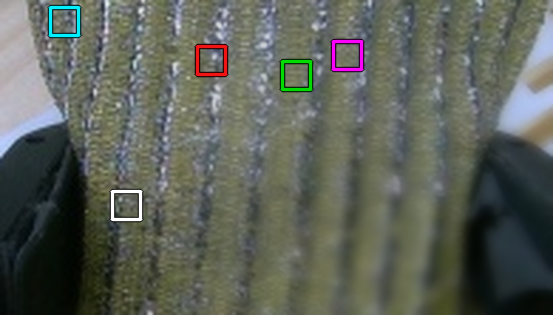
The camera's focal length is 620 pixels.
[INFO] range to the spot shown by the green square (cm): 8.0
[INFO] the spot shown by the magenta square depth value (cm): 8.0
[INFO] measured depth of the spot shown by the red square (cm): 8.0
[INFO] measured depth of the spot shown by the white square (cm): 8.5
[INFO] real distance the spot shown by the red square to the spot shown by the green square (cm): 1.1
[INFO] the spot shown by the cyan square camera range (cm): 8.1
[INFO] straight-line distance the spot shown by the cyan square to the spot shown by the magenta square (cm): 3.8
